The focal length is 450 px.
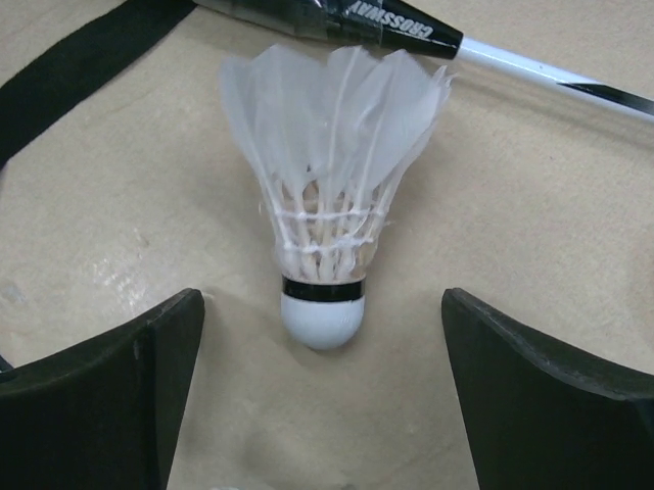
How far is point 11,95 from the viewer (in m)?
0.150

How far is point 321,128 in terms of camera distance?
119 mm

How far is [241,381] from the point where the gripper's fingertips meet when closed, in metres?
0.040

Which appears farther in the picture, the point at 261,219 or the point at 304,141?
the point at 261,219

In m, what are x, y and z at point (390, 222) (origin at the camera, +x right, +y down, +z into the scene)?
(0.022, -0.008, 0.156)

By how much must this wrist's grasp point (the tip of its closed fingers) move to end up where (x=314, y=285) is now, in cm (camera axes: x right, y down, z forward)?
(-0.2, -0.6, -2.2)

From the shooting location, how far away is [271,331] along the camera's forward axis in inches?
6.01

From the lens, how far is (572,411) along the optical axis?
0.233ft

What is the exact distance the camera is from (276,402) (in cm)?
15.0

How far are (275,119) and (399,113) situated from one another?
0.033 m

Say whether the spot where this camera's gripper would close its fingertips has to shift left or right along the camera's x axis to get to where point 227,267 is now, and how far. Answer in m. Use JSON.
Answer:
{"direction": "left", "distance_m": 0.033}

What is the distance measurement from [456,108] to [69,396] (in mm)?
144

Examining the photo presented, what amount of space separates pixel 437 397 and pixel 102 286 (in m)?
0.122

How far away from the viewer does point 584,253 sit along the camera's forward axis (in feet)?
0.505

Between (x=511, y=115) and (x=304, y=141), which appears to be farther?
(x=511, y=115)

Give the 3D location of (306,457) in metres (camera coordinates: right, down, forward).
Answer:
(-0.007, 0.072, 0.148)

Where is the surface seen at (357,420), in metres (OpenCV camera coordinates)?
(0.010, 0.059, 0.149)

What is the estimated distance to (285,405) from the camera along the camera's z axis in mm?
150

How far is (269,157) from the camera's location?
12.1cm

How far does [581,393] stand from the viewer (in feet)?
0.224

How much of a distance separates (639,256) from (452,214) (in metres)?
0.067

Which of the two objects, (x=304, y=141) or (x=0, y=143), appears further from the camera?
(x=0, y=143)

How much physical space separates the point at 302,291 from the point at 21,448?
0.078 meters

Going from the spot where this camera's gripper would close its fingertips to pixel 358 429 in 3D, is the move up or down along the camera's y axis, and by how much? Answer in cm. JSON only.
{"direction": "down", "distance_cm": 4.5}

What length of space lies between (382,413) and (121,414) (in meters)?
0.088
